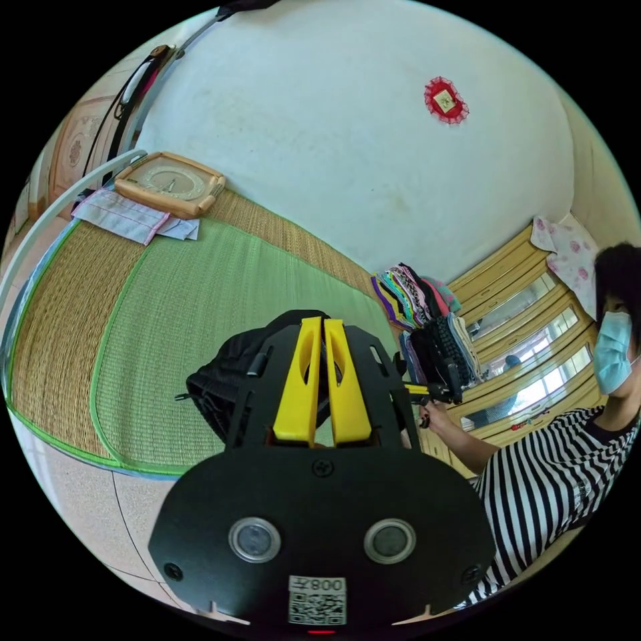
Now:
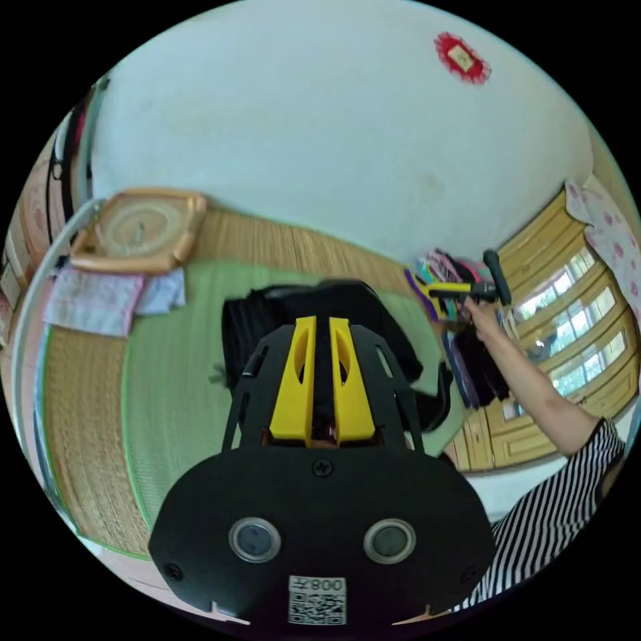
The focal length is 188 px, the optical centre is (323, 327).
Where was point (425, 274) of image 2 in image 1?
[389, 281]
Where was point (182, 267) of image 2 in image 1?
[199, 218]
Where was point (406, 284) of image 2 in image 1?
[371, 287]
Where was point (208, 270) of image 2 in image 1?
[217, 226]
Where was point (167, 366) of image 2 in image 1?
[172, 272]
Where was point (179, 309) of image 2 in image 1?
[191, 241]
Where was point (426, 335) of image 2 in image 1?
[384, 330]
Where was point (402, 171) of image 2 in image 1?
[378, 191]
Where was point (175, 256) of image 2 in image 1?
[200, 206]
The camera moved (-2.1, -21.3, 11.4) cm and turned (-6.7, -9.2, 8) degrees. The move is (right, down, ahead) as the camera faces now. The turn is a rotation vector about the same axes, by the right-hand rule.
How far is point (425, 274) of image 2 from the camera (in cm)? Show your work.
Same point in image 1: (389, 281)
Lens distortion: too large to triangulate
Estimated depth ≈ 99.0 cm
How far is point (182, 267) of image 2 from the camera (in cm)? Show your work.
Same point in image 1: (199, 218)
Lens distortion: too large to triangulate
Estimated depth ≈ 40.2 cm
